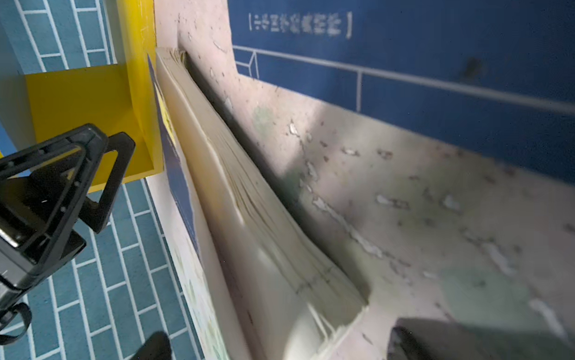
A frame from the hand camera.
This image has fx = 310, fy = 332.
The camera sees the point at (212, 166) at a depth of 5 inches.
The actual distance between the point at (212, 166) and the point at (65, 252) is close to 6 inches.
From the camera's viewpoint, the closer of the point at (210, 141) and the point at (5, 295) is the point at (210, 141).
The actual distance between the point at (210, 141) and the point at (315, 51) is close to 3 inches.
